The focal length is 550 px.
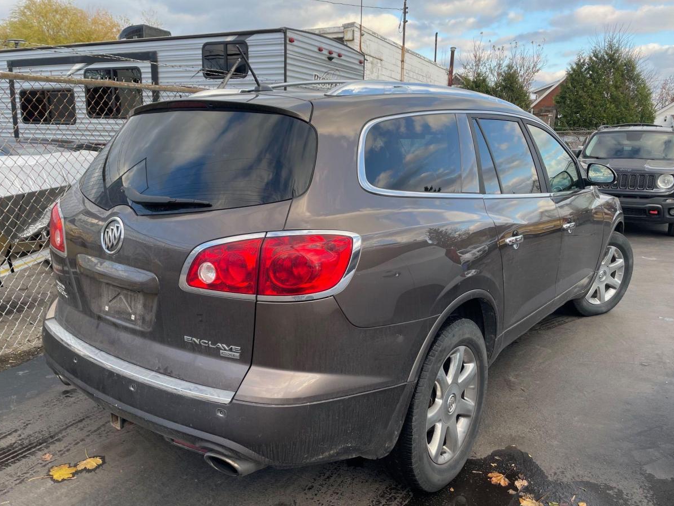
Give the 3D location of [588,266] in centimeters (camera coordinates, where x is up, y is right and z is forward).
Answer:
(-10, 200, 437)

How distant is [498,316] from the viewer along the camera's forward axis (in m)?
2.99

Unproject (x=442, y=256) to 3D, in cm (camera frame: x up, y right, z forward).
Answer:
(-1, 46, 241)

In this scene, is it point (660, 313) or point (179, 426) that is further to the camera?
point (660, 313)

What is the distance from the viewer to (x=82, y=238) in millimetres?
2454

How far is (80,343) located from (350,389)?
1270 mm

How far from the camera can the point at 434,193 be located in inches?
101

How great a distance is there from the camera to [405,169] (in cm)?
246

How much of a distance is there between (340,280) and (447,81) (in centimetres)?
2234

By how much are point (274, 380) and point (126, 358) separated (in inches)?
27.8

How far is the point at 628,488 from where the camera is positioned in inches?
106

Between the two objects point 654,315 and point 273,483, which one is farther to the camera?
point 654,315

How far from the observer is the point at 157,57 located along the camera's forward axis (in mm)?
9850

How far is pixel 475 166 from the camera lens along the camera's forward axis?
2949 mm

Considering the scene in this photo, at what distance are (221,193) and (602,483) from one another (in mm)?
2309

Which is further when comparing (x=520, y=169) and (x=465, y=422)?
(x=520, y=169)

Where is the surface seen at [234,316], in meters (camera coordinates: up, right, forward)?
(-0.23, -0.37, 1.99)

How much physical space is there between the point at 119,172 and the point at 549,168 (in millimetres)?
2819

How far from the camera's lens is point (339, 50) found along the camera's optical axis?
35.3 ft

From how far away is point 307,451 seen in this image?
80.3 inches

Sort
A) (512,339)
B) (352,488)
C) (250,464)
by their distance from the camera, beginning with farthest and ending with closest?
(512,339)
(352,488)
(250,464)

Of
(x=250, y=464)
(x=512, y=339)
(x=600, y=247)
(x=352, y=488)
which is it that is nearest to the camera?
(x=250, y=464)

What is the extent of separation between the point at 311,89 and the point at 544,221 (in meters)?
1.67
